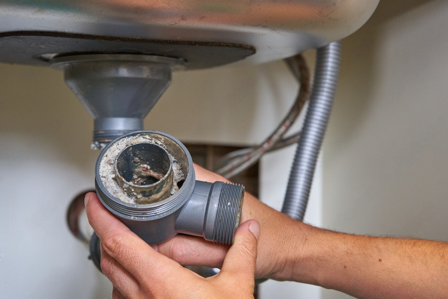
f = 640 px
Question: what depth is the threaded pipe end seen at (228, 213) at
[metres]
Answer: 0.492 metres, roughly.

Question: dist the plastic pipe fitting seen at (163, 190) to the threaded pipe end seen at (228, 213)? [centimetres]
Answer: About 5.7 centimetres apart.

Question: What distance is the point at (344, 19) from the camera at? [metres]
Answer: 0.510 metres.

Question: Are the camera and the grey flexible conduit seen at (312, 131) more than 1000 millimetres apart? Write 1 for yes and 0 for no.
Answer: 0

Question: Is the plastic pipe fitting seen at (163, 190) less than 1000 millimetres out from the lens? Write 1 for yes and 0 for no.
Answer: 1

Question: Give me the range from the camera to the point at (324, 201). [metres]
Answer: The point at (324, 201) sits about 0.901 metres away.

